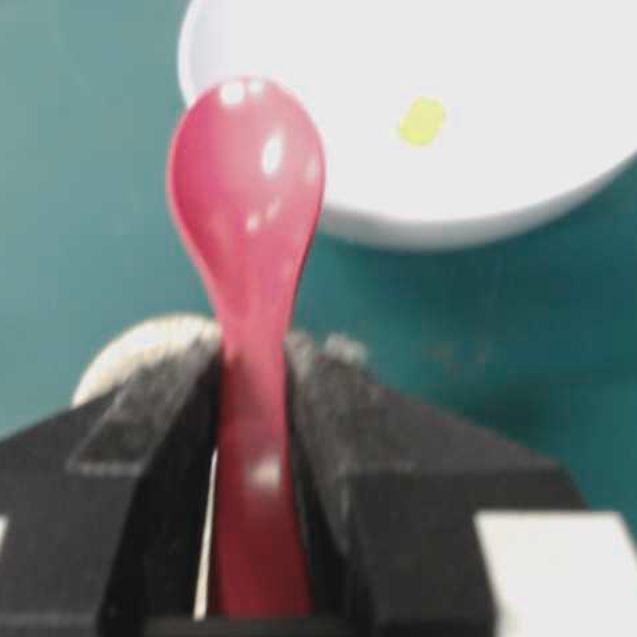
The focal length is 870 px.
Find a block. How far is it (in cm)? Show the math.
Location: (421, 121)
Edges: (416, 145), (426, 97)
Size in the image = √((426 − 416)² + (145 − 97)²) = 49 px
True size ≈ 1.7 cm
Depth = focal length × true size ÷ size in the image = 870 × 1.7 ÷ 49 = 30.2 cm
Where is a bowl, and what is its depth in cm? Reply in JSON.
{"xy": [485, 81], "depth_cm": 31.8}
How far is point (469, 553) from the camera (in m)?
0.075
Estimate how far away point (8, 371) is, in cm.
30.0
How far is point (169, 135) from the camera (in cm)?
34.4
